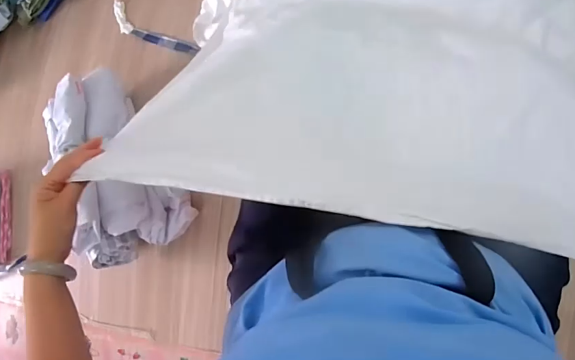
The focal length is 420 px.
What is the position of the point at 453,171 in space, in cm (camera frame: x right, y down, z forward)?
(17.0, -1.3, 41.2)

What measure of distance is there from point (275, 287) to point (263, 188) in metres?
0.092

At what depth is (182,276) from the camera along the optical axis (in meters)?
0.887

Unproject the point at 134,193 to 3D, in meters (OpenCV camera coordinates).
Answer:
(-0.303, 0.017, 0.795)

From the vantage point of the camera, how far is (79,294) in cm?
92.7

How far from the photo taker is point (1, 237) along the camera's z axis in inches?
38.07

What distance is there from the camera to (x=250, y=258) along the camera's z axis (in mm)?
494

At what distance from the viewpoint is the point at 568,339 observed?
28.03 inches

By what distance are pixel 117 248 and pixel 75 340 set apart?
458mm

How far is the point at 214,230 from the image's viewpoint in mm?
881

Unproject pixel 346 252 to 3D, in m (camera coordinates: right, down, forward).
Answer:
(0.049, 0.061, 0.346)

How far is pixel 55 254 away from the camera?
384mm

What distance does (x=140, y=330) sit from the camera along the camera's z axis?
2.928 feet

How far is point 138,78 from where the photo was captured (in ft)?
3.004
